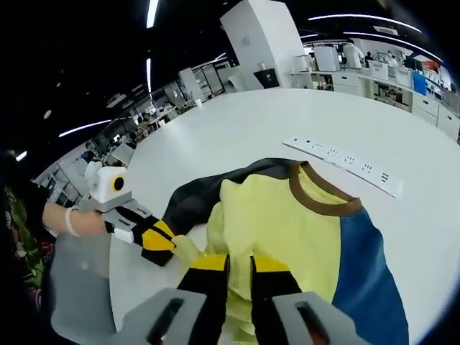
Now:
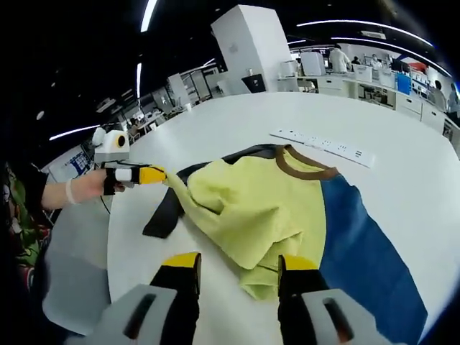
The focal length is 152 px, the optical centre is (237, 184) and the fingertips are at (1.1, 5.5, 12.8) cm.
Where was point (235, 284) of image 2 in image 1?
[229, 339]
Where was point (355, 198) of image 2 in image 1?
[376, 244]
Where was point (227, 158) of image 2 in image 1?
[235, 174]
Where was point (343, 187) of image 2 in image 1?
[366, 227]
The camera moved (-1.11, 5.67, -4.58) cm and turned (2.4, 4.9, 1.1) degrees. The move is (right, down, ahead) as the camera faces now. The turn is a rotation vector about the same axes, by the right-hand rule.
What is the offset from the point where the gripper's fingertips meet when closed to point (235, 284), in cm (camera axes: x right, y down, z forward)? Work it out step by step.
Match in image 1: (229, 339)
Lens distortion: too large to triangulate
Depth by eye ≈ 15.7 cm
Right of the camera ≈ -0.3 cm
Down from the camera ≈ 12.2 cm
Offset = (right, down, depth) - fingertips = (-0.3, 12.2, 15.7) - (1.1, 5.5, 12.8) = (-1.4, 6.7, 2.9) cm
Between the fingers? no
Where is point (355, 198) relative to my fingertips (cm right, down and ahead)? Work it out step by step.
Match in image 1: (376, 244)
Lens distortion: too large to triangulate
Depth by eye ≈ 18.0 cm
Right of the camera ≈ 17.8 cm
Down from the camera ≈ 2.0 cm
Offset = (right, down, depth) - fingertips = (17.8, 2.0, 18.0) - (1.1, 5.5, 12.8) = (16.7, -3.5, 5.2) cm
Between the fingers? no
